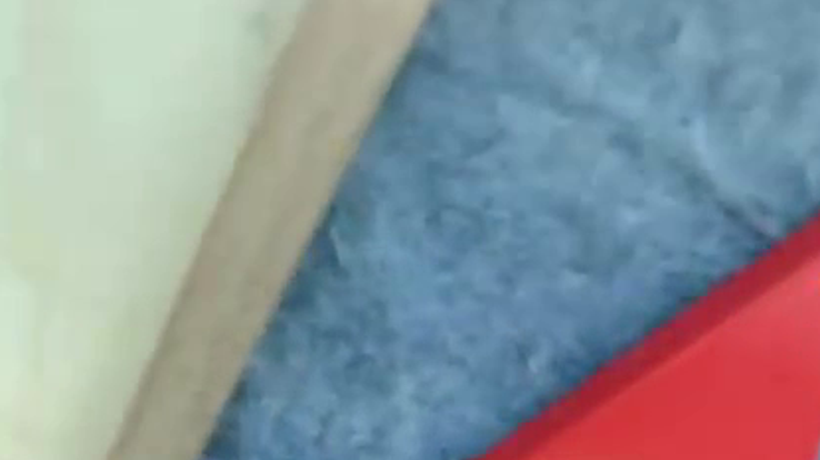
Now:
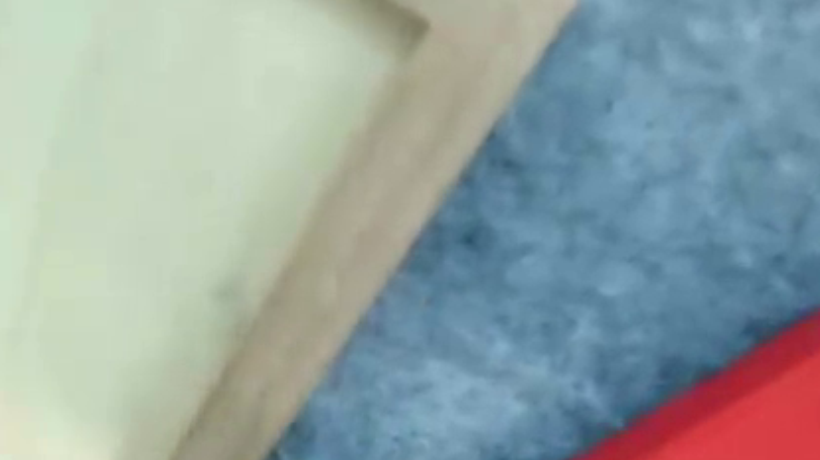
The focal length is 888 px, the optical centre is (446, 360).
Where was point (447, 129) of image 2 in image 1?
out of view
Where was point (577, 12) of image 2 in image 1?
out of view
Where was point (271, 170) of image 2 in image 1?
out of view
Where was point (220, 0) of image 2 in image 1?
out of view
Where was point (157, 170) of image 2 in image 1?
out of view
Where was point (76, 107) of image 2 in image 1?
out of view
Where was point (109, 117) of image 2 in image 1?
out of view
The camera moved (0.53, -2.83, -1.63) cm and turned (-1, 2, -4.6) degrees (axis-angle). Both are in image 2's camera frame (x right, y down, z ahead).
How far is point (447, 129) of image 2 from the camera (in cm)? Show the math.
In image 1: out of view, so can't triangulate
Depth by eye ~ 8.5 cm
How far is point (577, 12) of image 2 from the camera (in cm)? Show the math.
In image 1: out of view, so can't triangulate
Depth by eye ~ 8.9 cm
